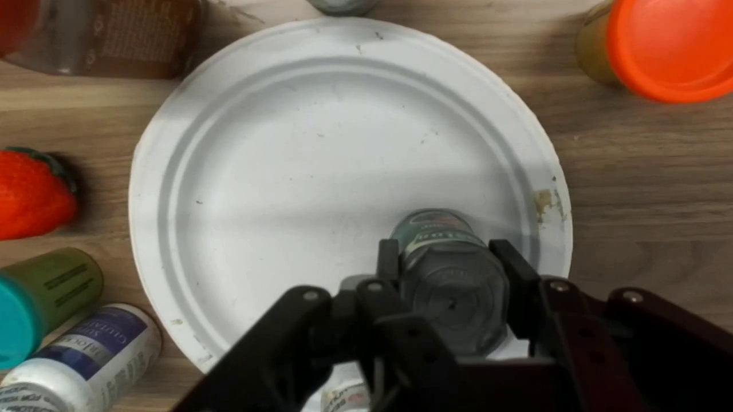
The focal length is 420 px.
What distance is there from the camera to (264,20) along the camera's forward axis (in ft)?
0.655

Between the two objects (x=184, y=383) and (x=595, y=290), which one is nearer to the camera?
(x=595, y=290)

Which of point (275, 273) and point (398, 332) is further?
point (275, 273)

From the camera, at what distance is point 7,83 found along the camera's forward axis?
0.224 meters

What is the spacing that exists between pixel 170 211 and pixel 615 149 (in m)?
0.222

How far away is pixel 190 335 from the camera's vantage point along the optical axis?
233 millimetres

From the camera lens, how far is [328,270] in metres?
0.231

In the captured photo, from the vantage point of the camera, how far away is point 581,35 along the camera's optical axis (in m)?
0.180

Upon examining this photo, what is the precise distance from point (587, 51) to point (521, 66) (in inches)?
1.11

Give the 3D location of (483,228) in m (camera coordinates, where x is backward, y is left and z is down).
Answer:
(-0.213, -0.058, 0.010)

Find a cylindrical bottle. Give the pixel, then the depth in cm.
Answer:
(452,306), 14.8 cm

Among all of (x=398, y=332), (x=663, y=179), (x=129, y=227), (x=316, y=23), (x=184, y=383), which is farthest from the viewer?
(x=184, y=383)

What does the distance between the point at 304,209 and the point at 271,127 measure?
45 mm

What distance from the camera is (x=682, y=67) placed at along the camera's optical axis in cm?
13.9

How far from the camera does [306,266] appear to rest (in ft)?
0.760

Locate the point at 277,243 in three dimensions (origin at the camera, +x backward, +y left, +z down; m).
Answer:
(-0.230, 0.050, 0.019)

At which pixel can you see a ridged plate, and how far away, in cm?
[310,161], 21.4 cm

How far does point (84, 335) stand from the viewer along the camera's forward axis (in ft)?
0.721
